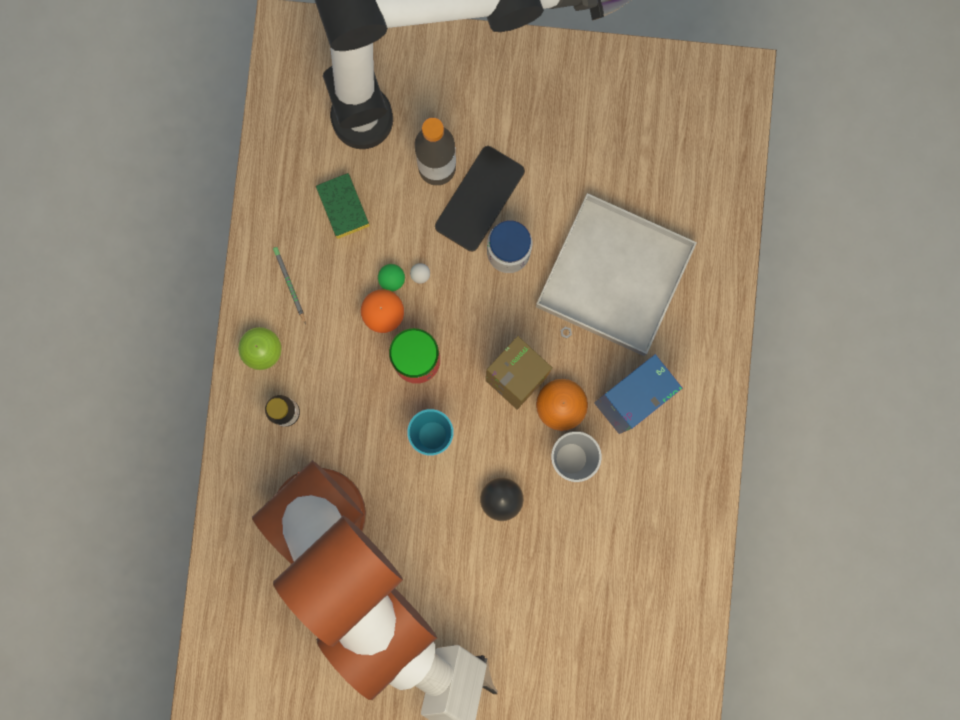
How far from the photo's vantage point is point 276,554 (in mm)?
2112

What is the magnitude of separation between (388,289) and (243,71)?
1.021 m

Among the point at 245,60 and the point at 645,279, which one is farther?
the point at 245,60

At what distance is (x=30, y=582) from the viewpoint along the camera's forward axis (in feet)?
9.278

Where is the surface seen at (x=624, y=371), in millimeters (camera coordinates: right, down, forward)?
(224, 18, 2142)

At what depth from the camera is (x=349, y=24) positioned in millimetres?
1661

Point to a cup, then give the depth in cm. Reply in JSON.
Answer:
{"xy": [430, 432], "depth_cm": 212.8}

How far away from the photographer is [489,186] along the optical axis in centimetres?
216.1

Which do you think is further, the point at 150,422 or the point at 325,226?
the point at 150,422

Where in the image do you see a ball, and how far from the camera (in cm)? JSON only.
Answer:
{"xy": [501, 499], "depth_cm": 205.6}

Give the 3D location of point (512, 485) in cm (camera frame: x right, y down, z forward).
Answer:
(4.9, 18.8, 207.0)

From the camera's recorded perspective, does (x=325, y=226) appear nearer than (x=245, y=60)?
Yes

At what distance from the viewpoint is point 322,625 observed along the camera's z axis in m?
1.634

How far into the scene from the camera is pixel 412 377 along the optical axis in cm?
203.3

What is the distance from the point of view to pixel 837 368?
9.444 ft

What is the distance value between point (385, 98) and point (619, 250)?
434mm

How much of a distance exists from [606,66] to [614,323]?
411mm

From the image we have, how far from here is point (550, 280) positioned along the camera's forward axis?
215.3cm

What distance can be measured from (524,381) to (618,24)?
1273 millimetres
